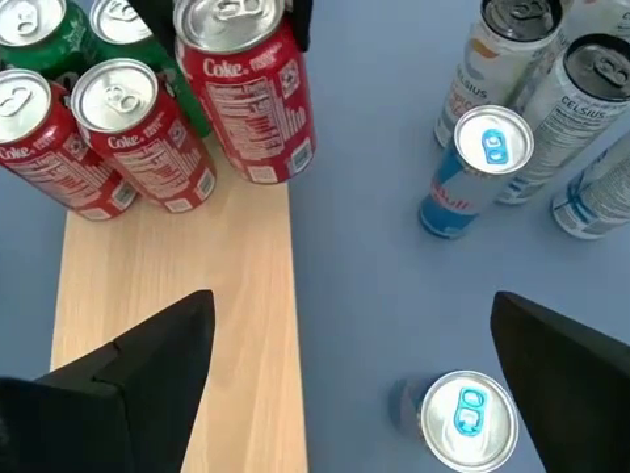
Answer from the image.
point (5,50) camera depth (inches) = 11.1
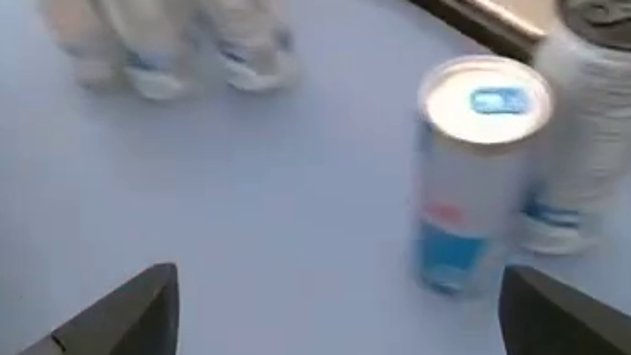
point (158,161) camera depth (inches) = 16.8
